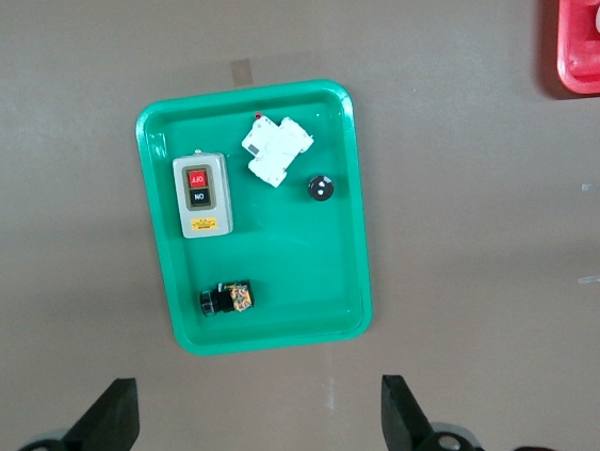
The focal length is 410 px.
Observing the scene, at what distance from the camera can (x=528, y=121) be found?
1.735 feet

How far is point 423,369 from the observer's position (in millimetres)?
592

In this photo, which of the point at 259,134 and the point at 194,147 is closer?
the point at 259,134

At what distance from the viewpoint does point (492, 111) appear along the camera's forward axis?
0.526 m

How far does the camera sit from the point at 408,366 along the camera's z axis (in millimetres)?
590

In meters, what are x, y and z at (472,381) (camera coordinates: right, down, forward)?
(0.248, 0.224, 0.597)

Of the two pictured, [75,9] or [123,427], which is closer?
[123,427]

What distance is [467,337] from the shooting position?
1.915ft

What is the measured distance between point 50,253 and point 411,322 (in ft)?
1.661

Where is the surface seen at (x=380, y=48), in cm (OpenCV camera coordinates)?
(9.9, -21.7, 50.9)

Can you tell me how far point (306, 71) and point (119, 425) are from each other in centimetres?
46.3

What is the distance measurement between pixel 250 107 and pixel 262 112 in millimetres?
17

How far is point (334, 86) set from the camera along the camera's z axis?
1.607 feet

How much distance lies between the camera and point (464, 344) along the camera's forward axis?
23.06 inches

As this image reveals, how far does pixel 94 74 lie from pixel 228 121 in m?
0.178

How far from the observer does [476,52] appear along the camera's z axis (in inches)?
20.16

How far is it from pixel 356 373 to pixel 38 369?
46.0cm

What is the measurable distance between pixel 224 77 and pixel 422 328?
0.428m

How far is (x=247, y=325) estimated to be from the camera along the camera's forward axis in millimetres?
572

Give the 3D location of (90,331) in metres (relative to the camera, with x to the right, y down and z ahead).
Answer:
(-0.298, 0.149, 0.573)

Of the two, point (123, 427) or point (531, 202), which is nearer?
point (123, 427)

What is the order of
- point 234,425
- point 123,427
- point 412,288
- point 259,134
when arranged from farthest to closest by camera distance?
1. point 234,425
2. point 412,288
3. point 259,134
4. point 123,427

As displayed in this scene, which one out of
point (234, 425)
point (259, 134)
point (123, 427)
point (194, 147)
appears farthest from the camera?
point (234, 425)
